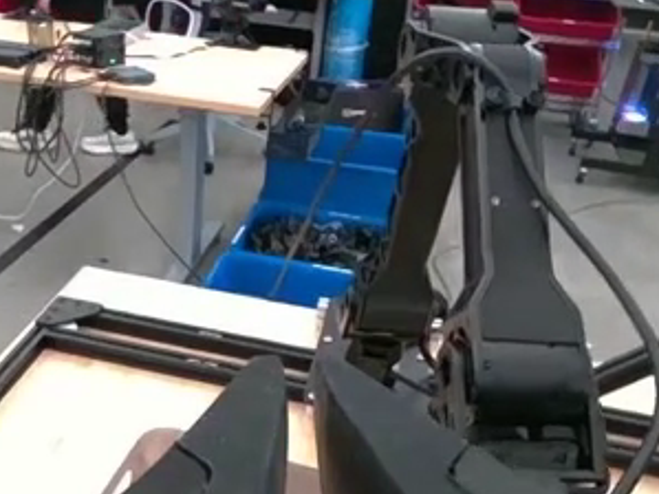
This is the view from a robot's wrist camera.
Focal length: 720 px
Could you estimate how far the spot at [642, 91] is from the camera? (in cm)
Maybe 394.8 cm.
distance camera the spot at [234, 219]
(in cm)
That's 299.8 cm.
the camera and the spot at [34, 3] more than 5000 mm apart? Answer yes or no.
No.
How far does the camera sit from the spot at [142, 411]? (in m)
That's 0.701 m.
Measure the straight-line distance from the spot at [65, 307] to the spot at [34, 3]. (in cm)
That's roughly 200.5 cm.
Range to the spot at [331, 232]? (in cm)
About 238.0 cm.
